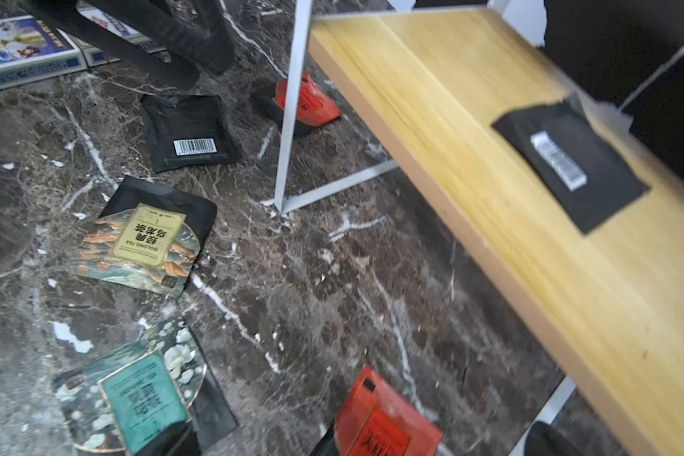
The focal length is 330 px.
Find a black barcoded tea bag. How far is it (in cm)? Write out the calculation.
Pixel: (588, 177)
Endpoints: (531, 107), (614, 213)
Span in pixels = √((614 − 531)² + (213 − 107)²) = 135 px
Actual span ≈ 7.6 cm
Distance = focal length × actual span / span in pixels = 330 × 7.6 / 135 = 18.6 cm
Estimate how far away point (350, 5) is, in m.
0.558
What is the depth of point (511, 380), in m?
0.304
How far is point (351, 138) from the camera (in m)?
0.396
